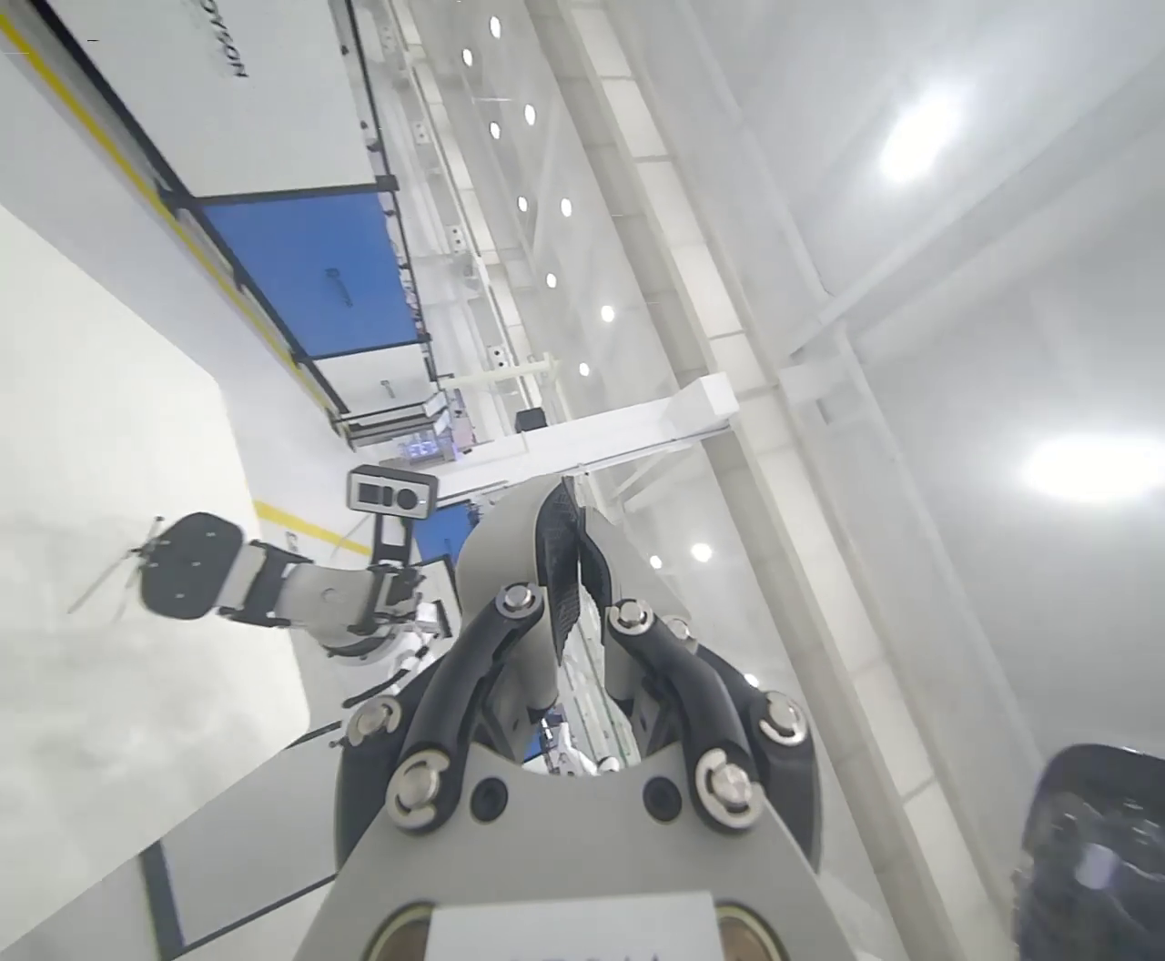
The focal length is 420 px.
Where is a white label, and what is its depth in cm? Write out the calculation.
Pixel: (644, 925)
Endpoints: (430, 926), (716, 926)
Size in the image = 716 - 430 = 286 px
True size ≈ 3.2 cm
Depth = focal length × true size / size in the image = 420 × 3.2 / 286 = 4.7 cm
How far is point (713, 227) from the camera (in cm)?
293.2
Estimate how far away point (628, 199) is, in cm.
331.3
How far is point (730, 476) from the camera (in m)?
3.186
